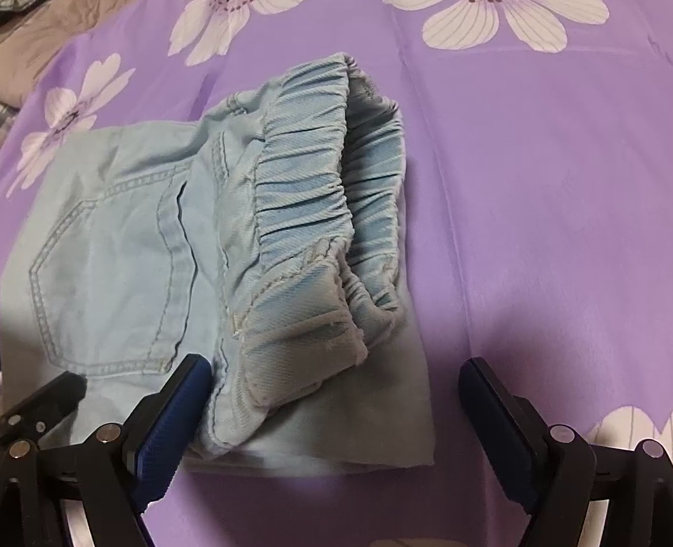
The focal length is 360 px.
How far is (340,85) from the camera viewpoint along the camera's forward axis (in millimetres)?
116

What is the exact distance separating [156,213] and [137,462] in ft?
0.394

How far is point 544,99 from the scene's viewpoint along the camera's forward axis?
0.613ft

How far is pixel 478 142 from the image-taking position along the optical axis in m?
0.181

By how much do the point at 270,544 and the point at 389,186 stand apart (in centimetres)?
14.1

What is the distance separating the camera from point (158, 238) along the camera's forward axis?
15.0 centimetres

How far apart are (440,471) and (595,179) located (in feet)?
0.535

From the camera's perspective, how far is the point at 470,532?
3.46 inches

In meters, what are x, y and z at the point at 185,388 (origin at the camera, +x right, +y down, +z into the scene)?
(-0.044, 0.034, 0.095)

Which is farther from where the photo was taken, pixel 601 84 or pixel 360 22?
pixel 360 22

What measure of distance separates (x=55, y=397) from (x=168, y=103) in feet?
1.002

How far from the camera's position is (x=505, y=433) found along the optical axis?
79 mm

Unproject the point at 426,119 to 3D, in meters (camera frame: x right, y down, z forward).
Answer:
(0.055, -0.093, 0.200)

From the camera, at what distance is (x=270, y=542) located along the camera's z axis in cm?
10.1

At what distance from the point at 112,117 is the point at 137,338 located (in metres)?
0.360

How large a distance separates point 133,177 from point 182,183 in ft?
0.134

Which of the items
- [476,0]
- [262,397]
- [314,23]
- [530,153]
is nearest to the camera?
[262,397]

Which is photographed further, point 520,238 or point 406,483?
point 520,238

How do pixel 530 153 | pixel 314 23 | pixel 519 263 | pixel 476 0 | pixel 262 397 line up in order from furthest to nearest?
pixel 314 23 > pixel 476 0 > pixel 530 153 > pixel 519 263 > pixel 262 397

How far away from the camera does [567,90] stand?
0.186 meters

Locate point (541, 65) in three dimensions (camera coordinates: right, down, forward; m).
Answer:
(0.150, -0.151, 0.199)

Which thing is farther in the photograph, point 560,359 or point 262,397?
point 560,359

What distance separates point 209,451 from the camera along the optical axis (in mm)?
99
